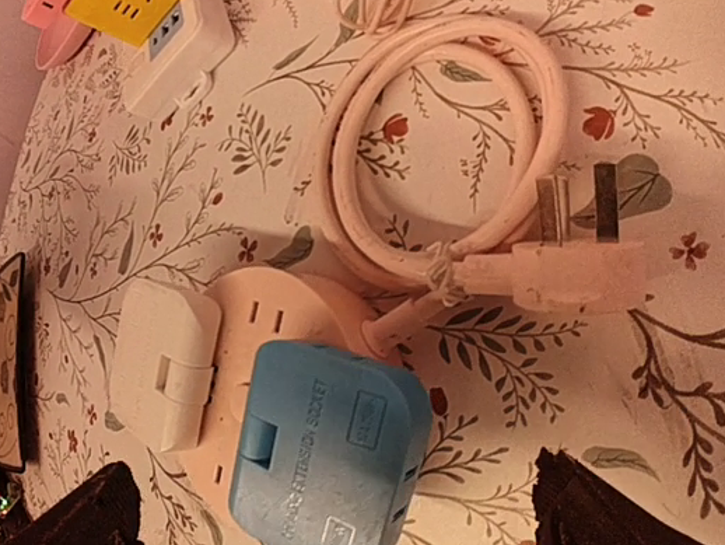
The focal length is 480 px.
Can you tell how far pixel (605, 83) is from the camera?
5.3 inches
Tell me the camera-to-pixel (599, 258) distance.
4.2 inches
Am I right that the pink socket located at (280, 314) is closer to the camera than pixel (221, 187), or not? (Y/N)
Y
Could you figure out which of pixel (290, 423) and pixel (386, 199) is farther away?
pixel (386, 199)
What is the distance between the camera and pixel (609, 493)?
2.9 inches
